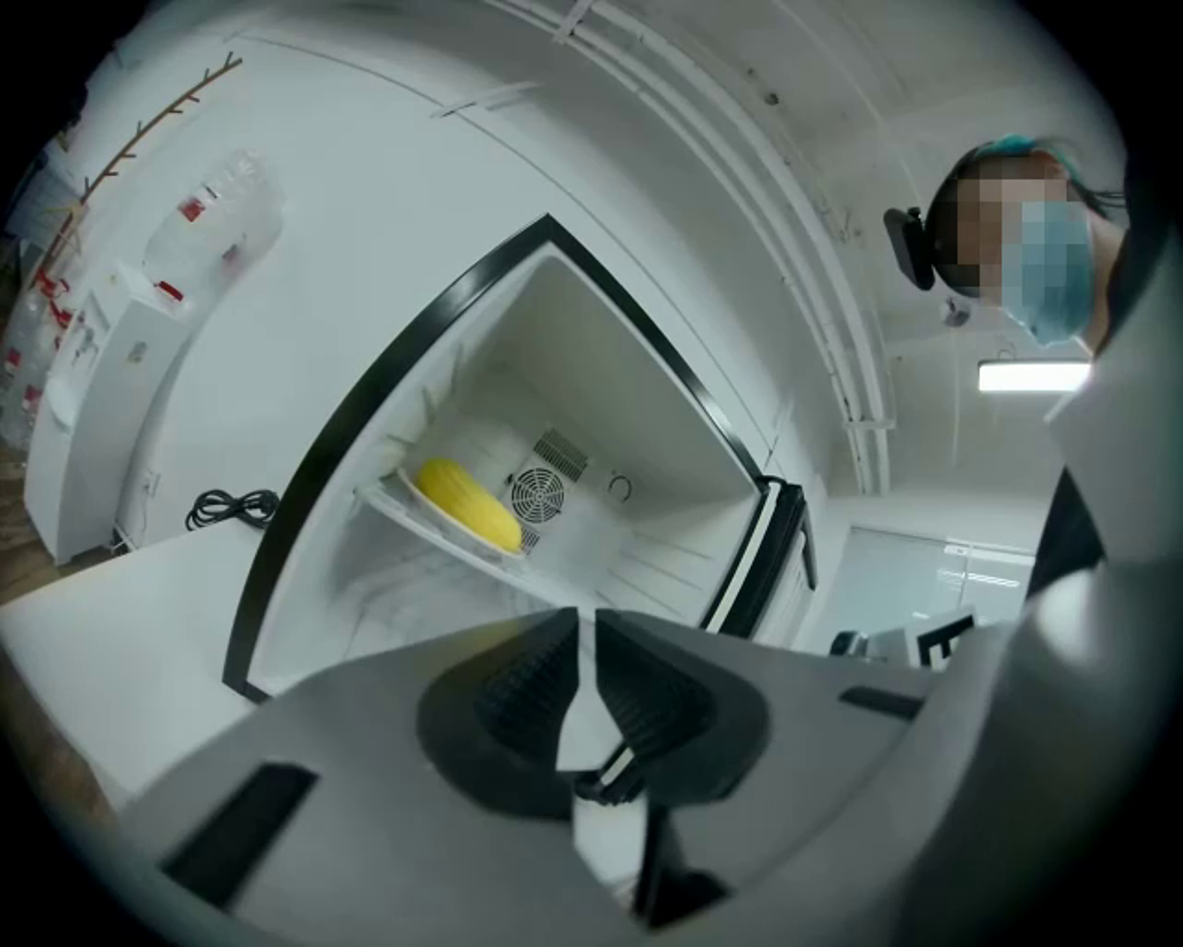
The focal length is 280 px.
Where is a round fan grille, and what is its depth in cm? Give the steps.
Position in the image: (536, 498)
Endpoints: (537, 468), (537, 522)
Size in pixels = 522 − 468 = 54 px
Actual size ≈ 8.0 cm
Distance from the camera = focal length × actual size / size in pixels = 280 × 8.0 / 54 = 41.5 cm
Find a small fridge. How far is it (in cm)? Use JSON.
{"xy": [536, 376], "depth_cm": 36.9}
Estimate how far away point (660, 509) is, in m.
0.450
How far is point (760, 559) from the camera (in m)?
0.299
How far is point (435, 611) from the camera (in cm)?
34.4
